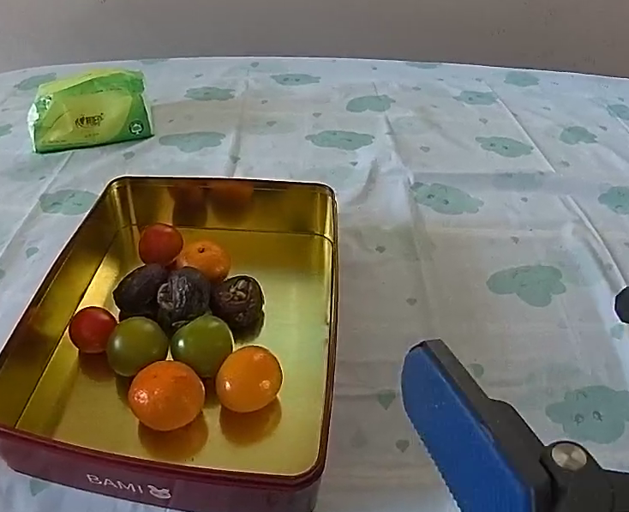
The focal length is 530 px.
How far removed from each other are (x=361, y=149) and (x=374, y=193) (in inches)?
3.22

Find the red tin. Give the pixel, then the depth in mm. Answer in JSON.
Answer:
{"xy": [160, 484], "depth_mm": 222}

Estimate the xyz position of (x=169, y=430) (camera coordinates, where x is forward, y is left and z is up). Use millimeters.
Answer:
(277, 77, -99)

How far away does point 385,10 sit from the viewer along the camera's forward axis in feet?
2.96

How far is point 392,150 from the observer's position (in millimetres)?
533

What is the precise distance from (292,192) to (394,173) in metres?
0.14

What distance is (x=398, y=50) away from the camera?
3.111 feet

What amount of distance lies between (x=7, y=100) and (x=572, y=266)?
72.5 cm

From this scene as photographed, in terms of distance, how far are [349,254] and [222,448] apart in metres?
0.18

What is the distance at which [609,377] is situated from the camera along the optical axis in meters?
0.31

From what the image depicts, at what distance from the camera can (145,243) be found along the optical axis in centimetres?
36.9

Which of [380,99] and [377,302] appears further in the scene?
[380,99]

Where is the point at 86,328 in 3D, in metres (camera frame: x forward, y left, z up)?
(0.299, 0.137, -0.047)

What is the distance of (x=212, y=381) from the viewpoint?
0.31 metres

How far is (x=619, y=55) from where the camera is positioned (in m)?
0.94

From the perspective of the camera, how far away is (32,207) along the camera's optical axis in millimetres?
433

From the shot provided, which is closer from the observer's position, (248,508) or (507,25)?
(248,508)

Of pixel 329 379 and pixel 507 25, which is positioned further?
pixel 507 25
